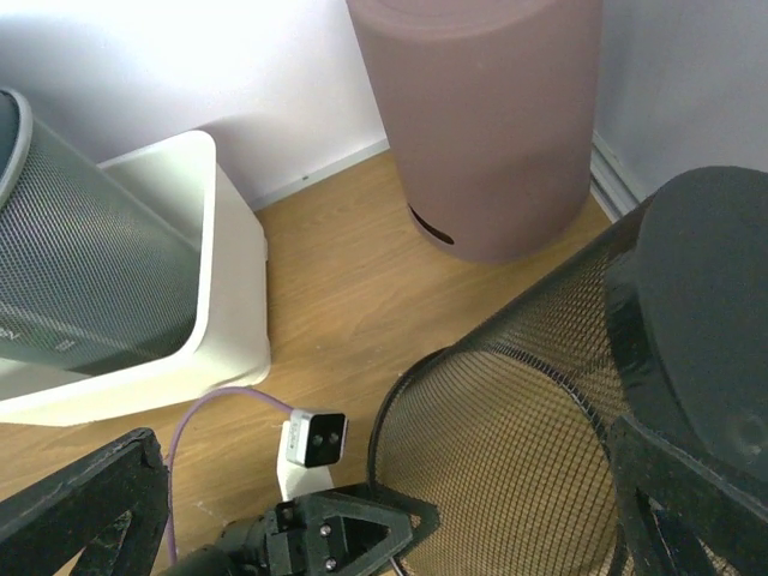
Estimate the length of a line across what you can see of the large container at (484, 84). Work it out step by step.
Real span: about 18.8 cm
Edges: (387, 130), (592, 130)
Span in the image = 592 - 387 = 205 px
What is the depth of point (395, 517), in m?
0.309
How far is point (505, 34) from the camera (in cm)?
30.1
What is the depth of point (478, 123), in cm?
36.5
